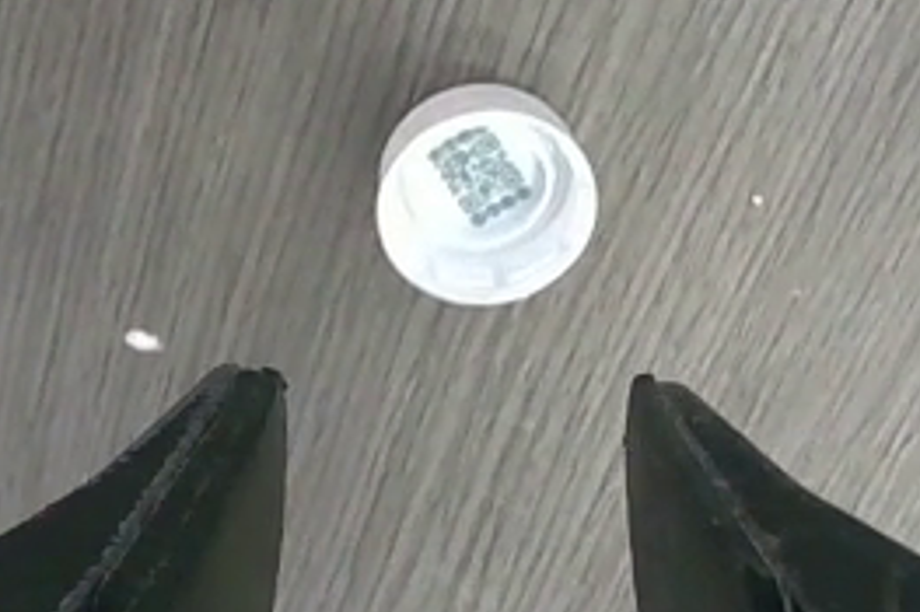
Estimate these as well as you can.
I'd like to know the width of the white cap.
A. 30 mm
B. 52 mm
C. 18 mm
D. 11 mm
A.

